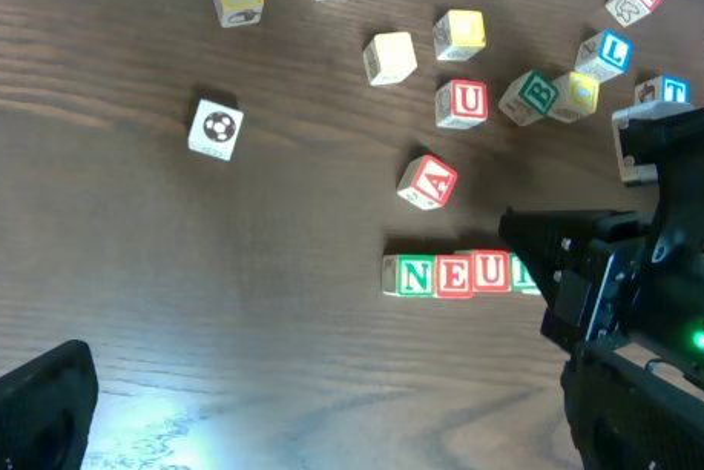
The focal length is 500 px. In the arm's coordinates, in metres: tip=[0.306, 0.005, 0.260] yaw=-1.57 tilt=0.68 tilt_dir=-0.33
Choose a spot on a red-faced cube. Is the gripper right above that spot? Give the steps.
Red-faced cube: pixel (463, 95)
Where the gripper would land: (225, 307)
Error right in the picture ~ 0.174 m
Error up in the picture ~ 0.163 m
Picture right, in the arm's axes = (cos(yaw), sin(yaw)) = (cos(-1.57), sin(-1.57)) = (0.001, -1.000)
Picture up, in the arm's axes = (-sin(yaw), cos(yaw)) = (1.000, 0.001)
Move = error right * picture right + error up * picture up = 0.174 * (0.001, -1.000) + 0.163 * (1.000, 0.001) = (0.163, -0.174) m
Goal = tip + move = (0.306, 0.005) + (0.163, -0.174) = (0.469, -0.169) m
Length of the move = sqrt(0.163**2 + (-0.174)**2) = 0.238 m
Lined up (within 0.02 m)? 0.238 >= 0.02, so no
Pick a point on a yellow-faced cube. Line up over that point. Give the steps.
Yellow-faced cube: pixel (460, 29)
Where the gripper would land: (225, 307)
Error right in the picture ~ 0.172 m
Error up in the picture ~ 0.217 m
Picture right, in the arm's axes = (cos(yaw), sin(yaw)) = (cos(-1.57), sin(-1.57)) = (0.001, -1.000)
Picture up, in the arm's axes = (-sin(yaw), cos(yaw)) = (1.000, 0.001)
Move = error right * picture right + error up * picture up = 0.172 * (0.001, -1.000) + 0.217 * (1.000, 0.001) = (0.217, -0.172) m
Goal = tip + move = (0.306, 0.005) + (0.217, -0.172) = (0.523, -0.167) m
Length of the move = sqrt(0.217**2 + (-0.172)**2) = 0.277 m
Already lined up (within 0.02 m)? 0.277 >= 0.02, so no
